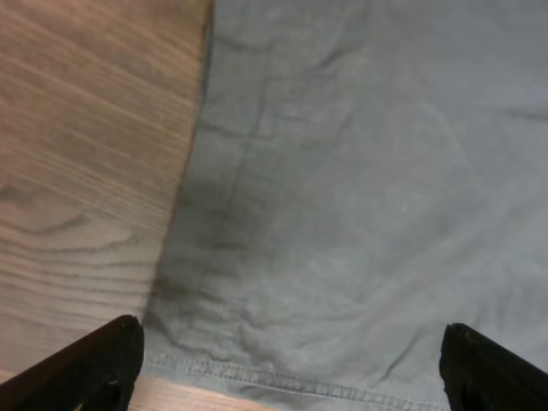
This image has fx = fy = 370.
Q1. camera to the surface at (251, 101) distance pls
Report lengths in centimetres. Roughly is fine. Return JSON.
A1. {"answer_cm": 20}

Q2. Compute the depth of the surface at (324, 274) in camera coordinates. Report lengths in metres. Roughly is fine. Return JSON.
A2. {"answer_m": 0.23}

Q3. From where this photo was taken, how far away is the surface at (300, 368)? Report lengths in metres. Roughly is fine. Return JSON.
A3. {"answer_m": 0.26}

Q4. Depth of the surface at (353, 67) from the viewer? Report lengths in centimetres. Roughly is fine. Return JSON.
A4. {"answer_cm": 20}

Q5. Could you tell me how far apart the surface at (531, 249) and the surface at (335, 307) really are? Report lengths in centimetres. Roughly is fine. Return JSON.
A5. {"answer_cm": 14}

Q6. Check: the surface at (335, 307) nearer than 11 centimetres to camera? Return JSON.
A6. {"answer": false}

